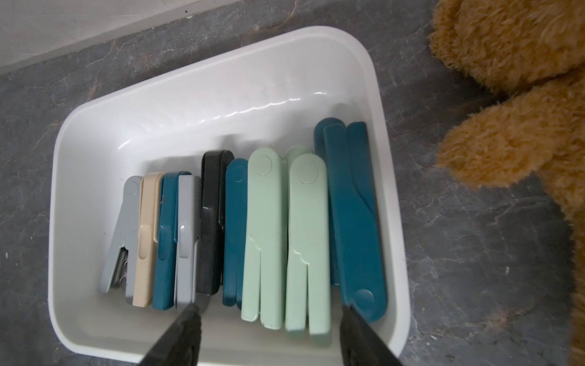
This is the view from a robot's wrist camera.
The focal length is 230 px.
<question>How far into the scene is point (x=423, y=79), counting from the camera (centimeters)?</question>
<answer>Point (x=423, y=79) sits about 23.3 centimeters away.</answer>
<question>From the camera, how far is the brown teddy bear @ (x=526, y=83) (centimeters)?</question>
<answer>The camera is 17.8 centimeters from the brown teddy bear @ (x=526, y=83).</answer>
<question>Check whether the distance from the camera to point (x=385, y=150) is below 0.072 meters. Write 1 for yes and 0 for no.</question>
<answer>0</answer>
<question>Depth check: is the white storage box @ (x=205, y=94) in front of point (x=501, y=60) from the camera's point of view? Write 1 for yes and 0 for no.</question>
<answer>0</answer>
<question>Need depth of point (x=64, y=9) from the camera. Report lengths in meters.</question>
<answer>About 0.320 meters.</answer>
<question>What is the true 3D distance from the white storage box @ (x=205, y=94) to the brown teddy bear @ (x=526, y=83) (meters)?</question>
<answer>Best guess: 0.261 meters.</answer>
